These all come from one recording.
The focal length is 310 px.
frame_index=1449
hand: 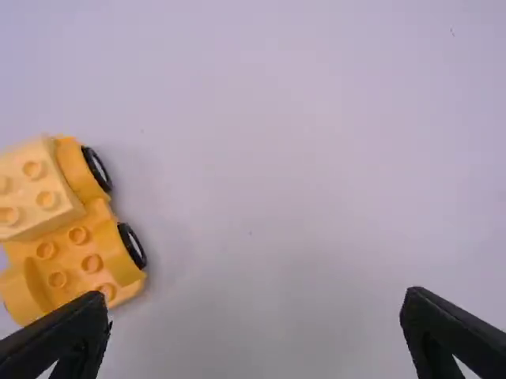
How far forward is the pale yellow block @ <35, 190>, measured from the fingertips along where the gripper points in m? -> 0.058 meters
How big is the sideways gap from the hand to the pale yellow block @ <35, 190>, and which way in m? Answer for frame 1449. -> Left: 0.102 meters
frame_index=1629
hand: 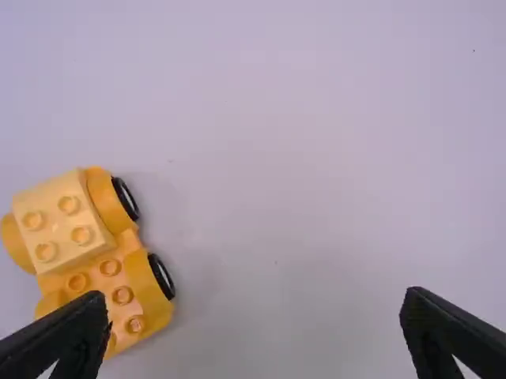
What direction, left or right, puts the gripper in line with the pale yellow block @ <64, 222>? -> Left
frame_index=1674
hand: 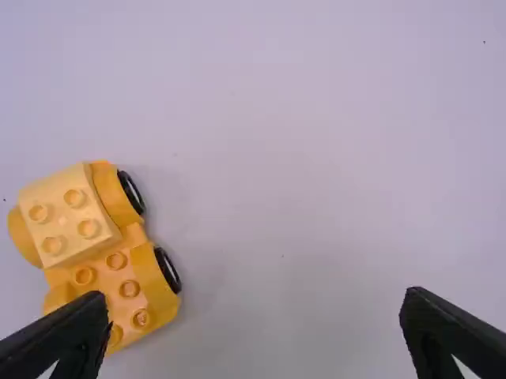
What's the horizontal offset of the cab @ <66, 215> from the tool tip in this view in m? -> Left: 0.089 meters
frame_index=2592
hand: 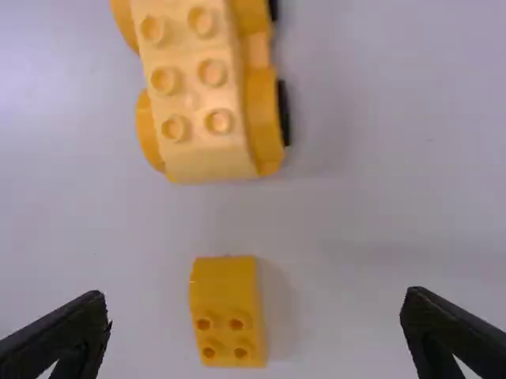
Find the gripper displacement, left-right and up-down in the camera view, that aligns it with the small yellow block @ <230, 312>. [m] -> Left: 0.012 meters and down: 0.041 meters
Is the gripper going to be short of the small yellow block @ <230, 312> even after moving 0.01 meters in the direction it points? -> Yes
